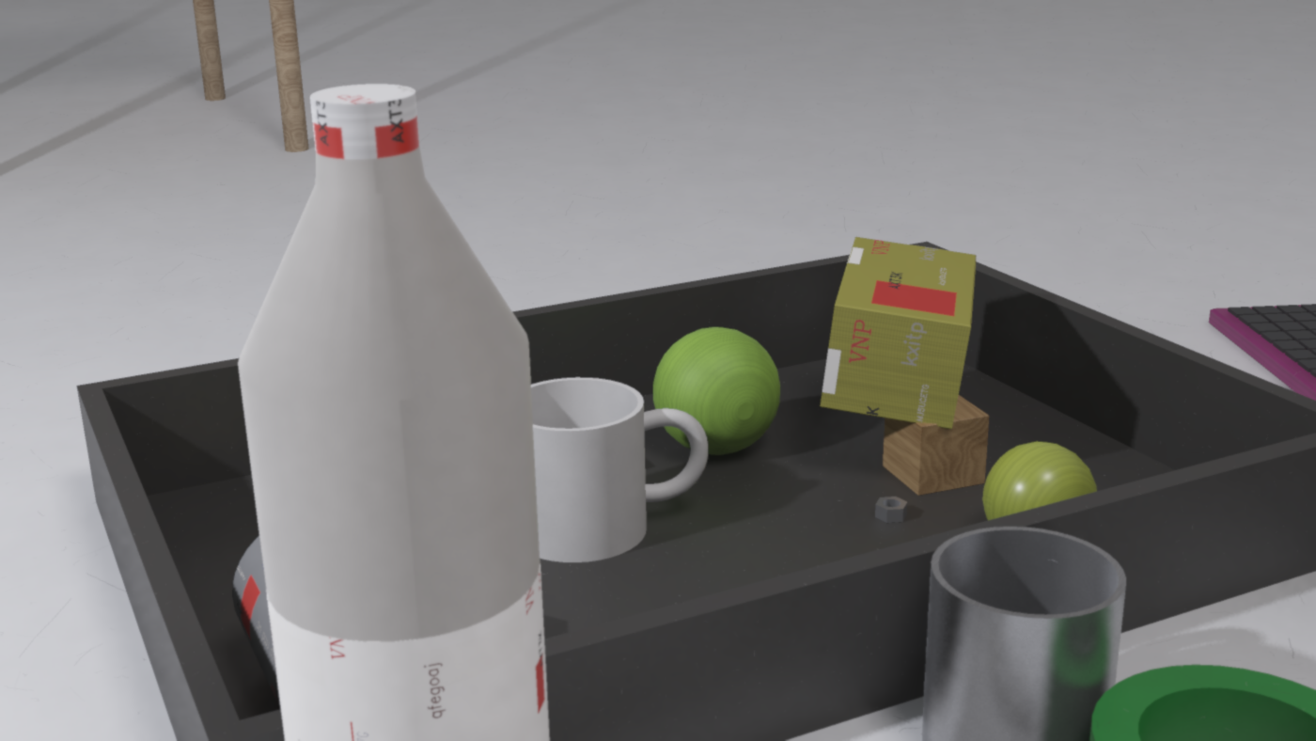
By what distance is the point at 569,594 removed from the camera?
2.561 feet

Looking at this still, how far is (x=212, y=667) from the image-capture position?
0.588 meters

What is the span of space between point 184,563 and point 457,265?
448 millimetres

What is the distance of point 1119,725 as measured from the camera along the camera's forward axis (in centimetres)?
58.7

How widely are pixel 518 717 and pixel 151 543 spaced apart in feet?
0.909

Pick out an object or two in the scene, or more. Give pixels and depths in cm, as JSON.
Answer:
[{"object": "nut", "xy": [891, 510], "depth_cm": 84.7}]

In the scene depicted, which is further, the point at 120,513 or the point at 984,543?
the point at 120,513

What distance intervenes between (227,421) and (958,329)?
43.6 centimetres

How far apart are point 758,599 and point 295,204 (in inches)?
41.01

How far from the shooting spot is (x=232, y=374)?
2.953ft

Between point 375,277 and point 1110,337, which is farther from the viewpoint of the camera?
point 1110,337

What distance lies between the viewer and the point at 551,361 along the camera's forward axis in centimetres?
99.4

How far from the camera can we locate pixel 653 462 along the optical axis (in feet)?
3.060

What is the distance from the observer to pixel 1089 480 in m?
0.794

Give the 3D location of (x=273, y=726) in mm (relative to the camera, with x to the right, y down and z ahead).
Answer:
(-141, 130, 550)

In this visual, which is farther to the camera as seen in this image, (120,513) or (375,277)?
(120,513)

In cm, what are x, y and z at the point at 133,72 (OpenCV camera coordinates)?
(-80.4, -45.6, 230.9)

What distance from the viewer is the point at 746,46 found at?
2.443 metres
